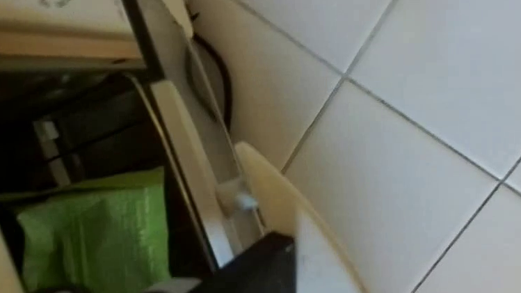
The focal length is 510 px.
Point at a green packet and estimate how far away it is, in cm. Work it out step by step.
Location: (94, 233)
Opposite edges: (21, 256), (168, 230)
Apparent span = √((168 - 21)² + (256 - 230)²) = 149 px
True span ≈ 7.6 cm
Distance from the camera = focal length × true span / apparent span = 510 × 7.6 / 149 = 26.0 cm
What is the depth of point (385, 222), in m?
0.316
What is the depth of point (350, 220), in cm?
32.2
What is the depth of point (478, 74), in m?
0.289
